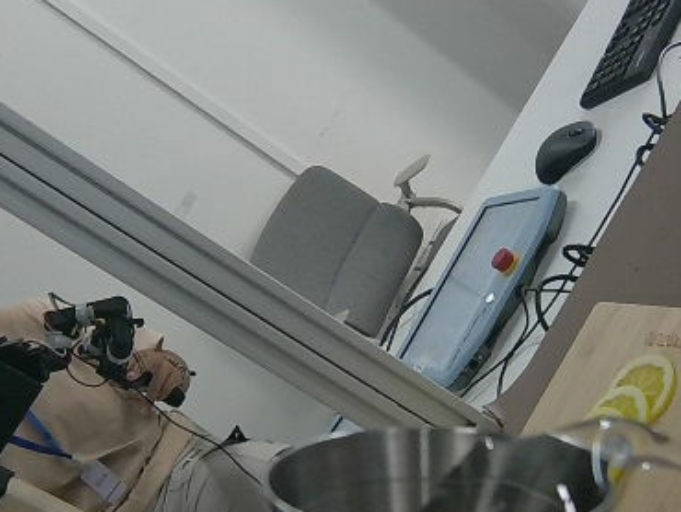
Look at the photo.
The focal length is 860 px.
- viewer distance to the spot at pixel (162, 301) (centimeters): 63
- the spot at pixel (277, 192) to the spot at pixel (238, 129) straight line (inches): 9
